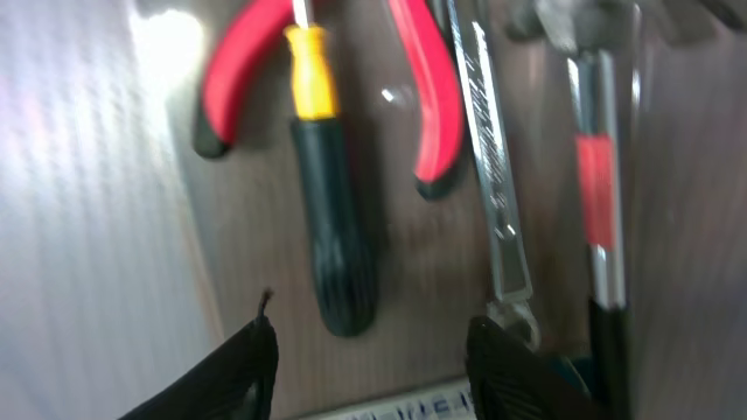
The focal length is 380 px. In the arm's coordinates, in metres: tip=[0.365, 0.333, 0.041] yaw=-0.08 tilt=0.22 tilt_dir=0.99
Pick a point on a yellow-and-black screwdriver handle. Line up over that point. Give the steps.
Yellow-and-black screwdriver handle: pixel (341, 251)
Going straight down, the gripper lands at: (359, 289)
Offset right in the picture ≈ -0.006 m
Offset up in the picture ≈ 0.014 m
Picture right, in the arm's axes = (cos(yaw), sin(yaw)) = (cos(-0.08), sin(-0.08)) = (0.997, -0.080)
Picture up, in the arm's axes = (-sin(yaw), cos(yaw)) = (0.080, 0.997)
Move = offset right · picture right + offset up · picture up = -0.006 · (0.997, -0.080) + 0.014 · (0.080, 0.997) = (-0.005, 0.014) m
New position = tip + move = (0.365, 0.333) + (-0.005, 0.014) = (0.360, 0.347) m
Length of the move = √((-0.005)² + 0.014²) = 0.015 m
Lined up already (within 0.02 m)? 0.015 < 0.02, so yes
